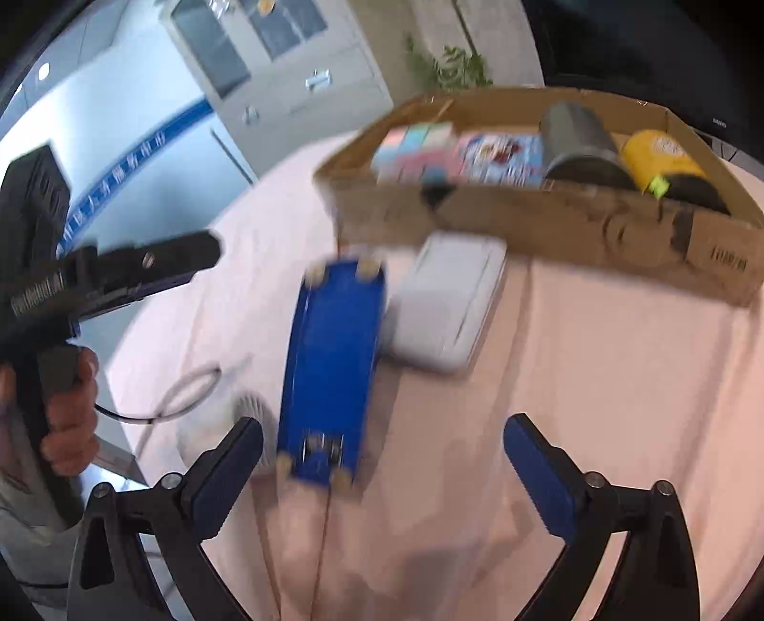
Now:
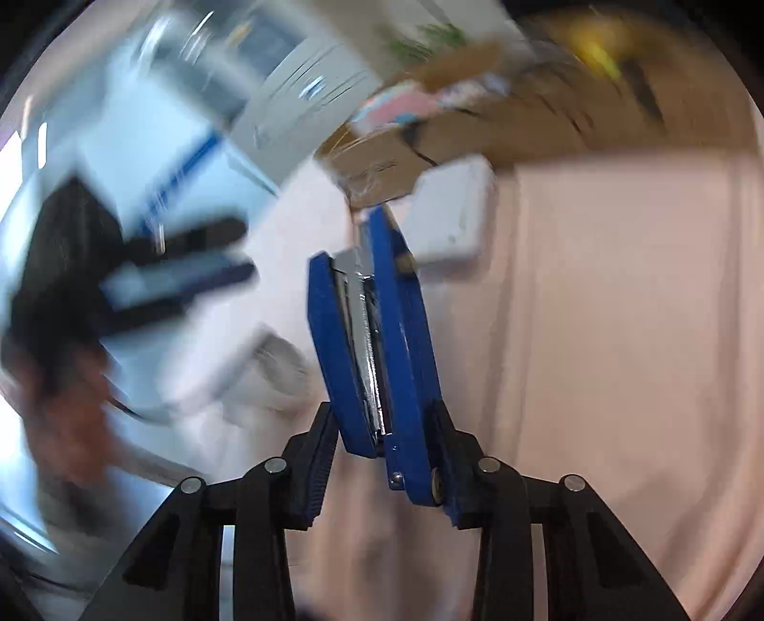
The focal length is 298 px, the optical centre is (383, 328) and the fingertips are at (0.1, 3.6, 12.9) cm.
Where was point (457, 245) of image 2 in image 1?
[447, 351]
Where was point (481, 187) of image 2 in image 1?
[491, 279]
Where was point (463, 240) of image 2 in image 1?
[456, 346]
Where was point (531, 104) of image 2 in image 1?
[570, 204]
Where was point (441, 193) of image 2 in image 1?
[447, 272]
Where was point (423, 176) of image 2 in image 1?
[433, 237]
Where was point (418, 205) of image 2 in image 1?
[419, 277]
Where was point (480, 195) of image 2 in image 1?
[487, 290]
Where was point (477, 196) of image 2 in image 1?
[484, 291]
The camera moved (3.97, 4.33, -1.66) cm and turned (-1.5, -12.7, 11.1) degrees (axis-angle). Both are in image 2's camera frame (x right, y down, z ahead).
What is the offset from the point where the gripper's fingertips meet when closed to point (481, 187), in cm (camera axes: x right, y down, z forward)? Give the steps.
Same point in image 1: (491, 279)
Lens distortion: large, but it has little effect on this depth
Without the rotation = (491, 279) rotated by (1.5, 12.7, -11.1) degrees = (560, 236)
Disparity in x = 560 - 481 = 79 px
Pixels from centre = 560 - 383 = 177 px
Depth = (focal length * move right - pixels from centre * move ahead) / disparity = (298 * 3.97 - 177 * (-1.66)) / 79 = (1183.06 - (-293.82)) / 79 = 1476.88 / 79 = 18.7 cm
Right of the camera: about 7.0 cm
Down from the camera: about -10.1 cm
Offset = (right, down, depth) - fingertips = (7.0, -10.1, 18.7) - (0.1, 3.6, 12.9) = (6.9, -13.7, 5.8) cm
Would the fingertips close on that exact spot? no
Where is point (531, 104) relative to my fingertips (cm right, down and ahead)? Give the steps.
Same point in image 1: (570, 204)
Lens distortion: large, but it has little effect on this depth
Without the rotation = (570, 204) rotated by (1.5, 12.7, -11.1) degrees = (646, 123)
Disparity in x = 646 - 531 = 115 px
Pixels from centre = 646 - 383 = 263 px
Depth = (focal length * move right - pixels from centre * move ahead) / disparity = (298 * 3.97 - 263 * (-1.66)) / 115 = (1183.06 - (-436.58)) / 115 = 1619.64 / 115 = 14.1 cm
Right of the camera: about 10.2 cm
Down from the camera: about -15.3 cm
Offset = (right, down, depth) - fingertips = (10.2, -15.3, 14.1) - (0.1, 3.6, 12.9) = (10.1, -18.9, 1.2) cm
Would the fingertips close on that exact spot? no
